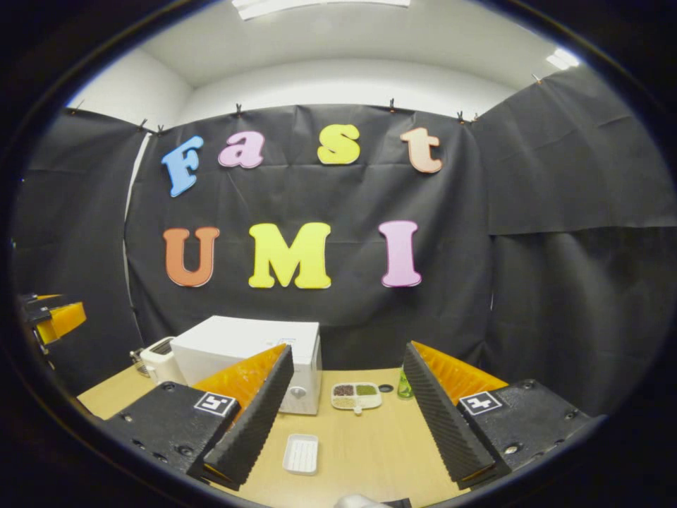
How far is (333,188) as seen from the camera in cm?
94.8

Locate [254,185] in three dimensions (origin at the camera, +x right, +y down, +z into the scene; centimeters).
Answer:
(-37.0, -34.7, 91.2)

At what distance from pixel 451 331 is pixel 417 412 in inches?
20.83

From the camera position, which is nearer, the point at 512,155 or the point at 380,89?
the point at 512,155

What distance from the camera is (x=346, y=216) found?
948 millimetres

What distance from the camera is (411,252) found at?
3.020 ft

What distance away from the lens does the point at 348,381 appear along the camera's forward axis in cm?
69.4

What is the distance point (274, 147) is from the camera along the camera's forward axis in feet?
3.029

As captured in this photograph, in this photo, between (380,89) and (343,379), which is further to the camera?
(380,89)

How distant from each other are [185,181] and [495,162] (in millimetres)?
1480

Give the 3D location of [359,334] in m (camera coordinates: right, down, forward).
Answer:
(0.089, 0.390, 0.913)

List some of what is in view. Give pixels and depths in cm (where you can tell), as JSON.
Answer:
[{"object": "microwave oven", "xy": [247, 346], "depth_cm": 51.2}, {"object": "small ridged white tray", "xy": [300, 451]}]

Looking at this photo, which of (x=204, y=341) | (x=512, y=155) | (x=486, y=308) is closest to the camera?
(x=204, y=341)

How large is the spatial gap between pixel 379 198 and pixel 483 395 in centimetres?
94.4

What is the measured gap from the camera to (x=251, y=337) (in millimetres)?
573

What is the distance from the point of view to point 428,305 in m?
0.913

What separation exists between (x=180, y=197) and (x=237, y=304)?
25.52 inches

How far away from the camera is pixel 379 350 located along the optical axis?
2.985 feet
